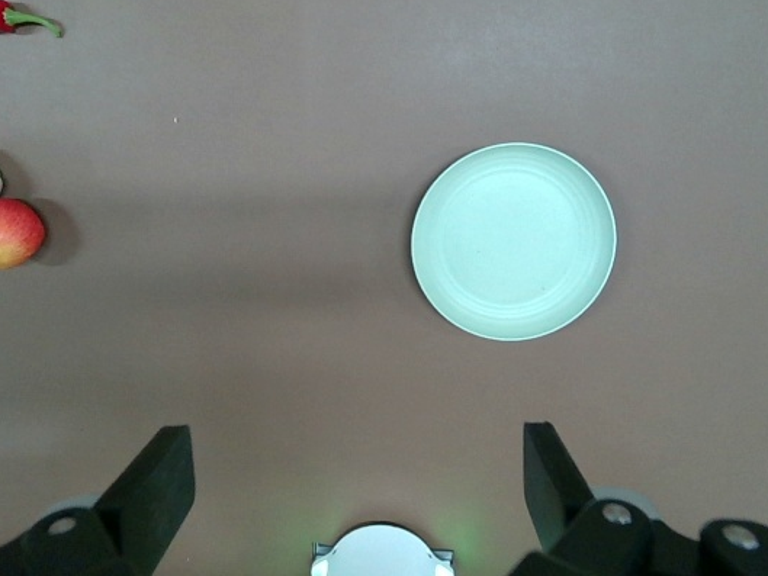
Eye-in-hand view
Which vertical line of a 3x3 composition grid lies closer to the green plate at pixel x=513, y=234: left or right?
=> right
Which half of the picture would contain the green plate at pixel x=513, y=234, right or left, after a flip that keeps the left and right edges where they are?
=> right
Sorting detections by x ascending, would the red fruit at pixel x=0, y=235 come before or after an object sitting exactly at the image centre?
=> before
